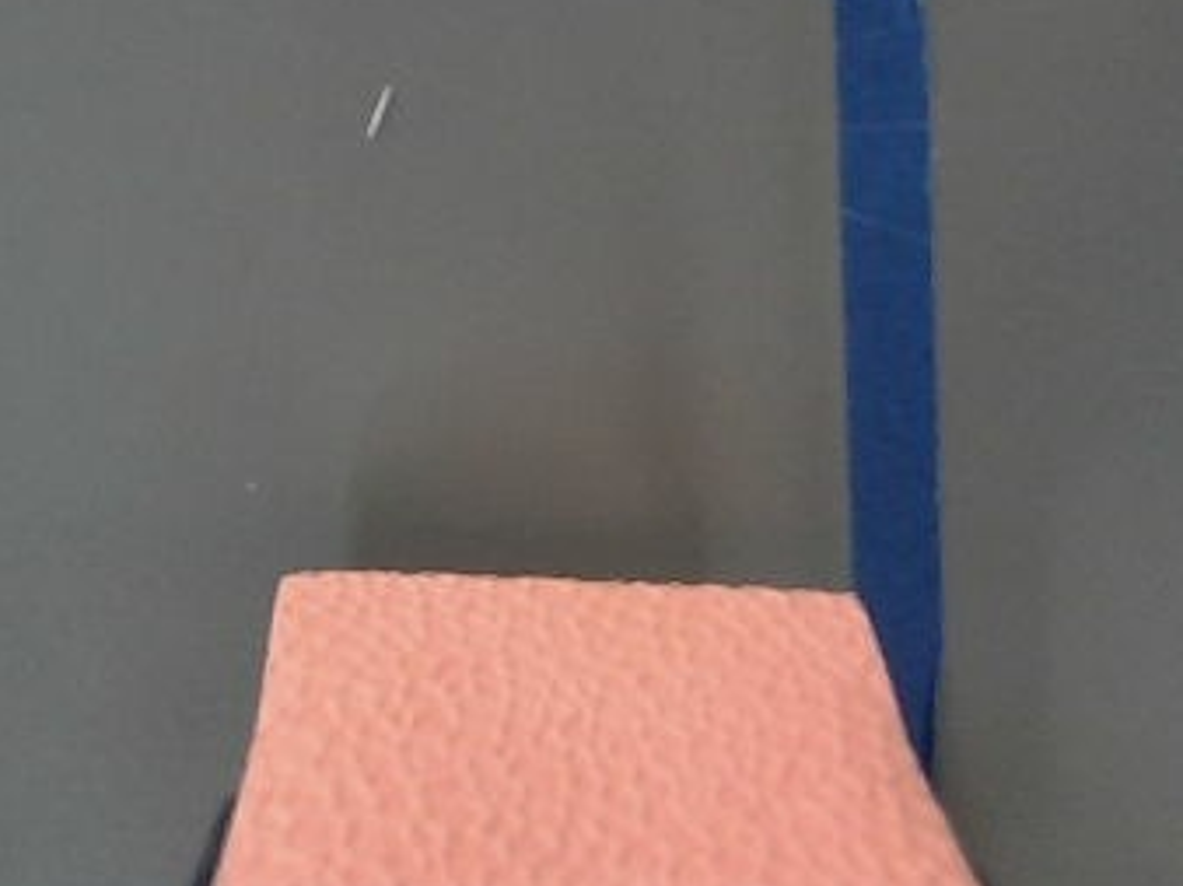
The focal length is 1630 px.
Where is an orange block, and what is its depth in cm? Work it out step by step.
Pixel: (593, 856)
Edges: (225, 849), (957, 849)
Span in pixels = 957 - 225 = 732 px
Real span: about 5.7 cm
Depth = focal length * real span / span in pixels = 1630 * 5.7 / 732 = 12.7 cm
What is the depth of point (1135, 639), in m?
0.181
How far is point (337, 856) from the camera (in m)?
0.124
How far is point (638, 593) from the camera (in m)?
0.164
